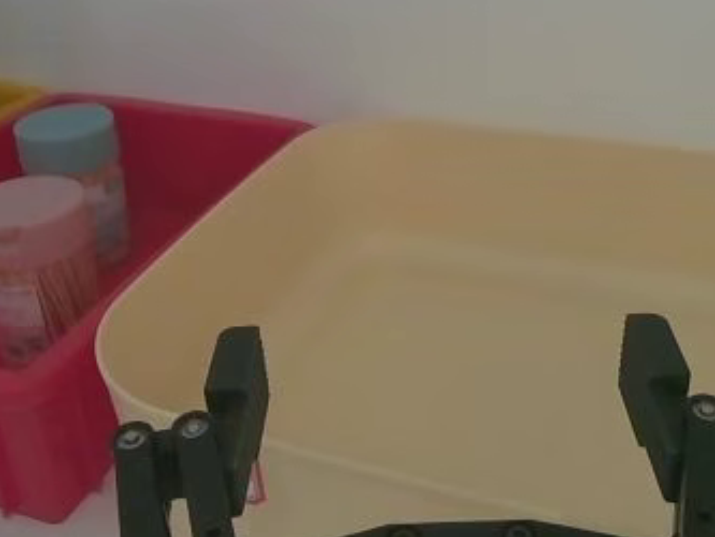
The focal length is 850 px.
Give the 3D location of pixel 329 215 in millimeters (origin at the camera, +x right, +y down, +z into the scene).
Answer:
(-15, -29, 461)

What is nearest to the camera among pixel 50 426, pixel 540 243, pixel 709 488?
pixel 709 488

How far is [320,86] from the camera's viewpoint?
46.6 cm

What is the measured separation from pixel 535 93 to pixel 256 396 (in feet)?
0.976

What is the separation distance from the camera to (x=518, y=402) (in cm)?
37.1

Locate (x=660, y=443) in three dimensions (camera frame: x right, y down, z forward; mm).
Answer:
(54, 31, 151)

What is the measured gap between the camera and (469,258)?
18.24 inches

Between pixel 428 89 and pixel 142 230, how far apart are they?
187 millimetres

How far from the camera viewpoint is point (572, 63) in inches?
15.89

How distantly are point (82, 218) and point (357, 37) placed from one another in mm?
172

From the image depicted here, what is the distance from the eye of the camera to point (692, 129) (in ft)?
1.313

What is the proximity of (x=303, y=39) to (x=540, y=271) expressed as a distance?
0.588ft

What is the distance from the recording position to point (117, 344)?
11.77 inches

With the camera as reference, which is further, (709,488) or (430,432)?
(430,432)

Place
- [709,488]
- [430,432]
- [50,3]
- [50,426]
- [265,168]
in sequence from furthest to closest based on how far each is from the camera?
[50,3], [265,168], [430,432], [50,426], [709,488]

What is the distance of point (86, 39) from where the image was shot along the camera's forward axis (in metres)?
0.505

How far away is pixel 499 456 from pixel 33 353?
0.671 ft

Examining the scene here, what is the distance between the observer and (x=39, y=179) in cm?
38.0

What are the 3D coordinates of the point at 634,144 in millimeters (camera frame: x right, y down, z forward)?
(136, -60, 402)

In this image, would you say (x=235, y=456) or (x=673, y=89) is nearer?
(x=235, y=456)

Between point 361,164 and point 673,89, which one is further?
point 361,164

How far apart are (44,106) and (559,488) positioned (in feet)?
1.187

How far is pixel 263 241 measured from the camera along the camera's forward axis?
15.89 inches
